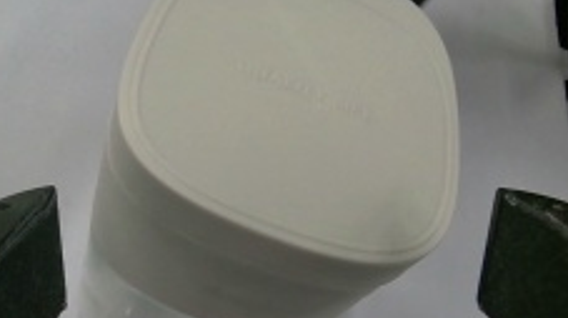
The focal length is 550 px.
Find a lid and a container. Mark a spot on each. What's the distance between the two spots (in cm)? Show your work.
Lid: at (286, 121), depth ≈ 11.2 cm
Container: at (278, 179), depth ≈ 10.5 cm
Gap across the image ≈ 1.3 cm
Depth gap = 11.2 − 10.5 = 0.7 cm
Distance = √(gap across the image² + depth gap²) = √(1.3² + 0.7²) = 1.5 cm
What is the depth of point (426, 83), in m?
0.129
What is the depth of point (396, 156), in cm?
11.5
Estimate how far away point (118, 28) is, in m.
0.264
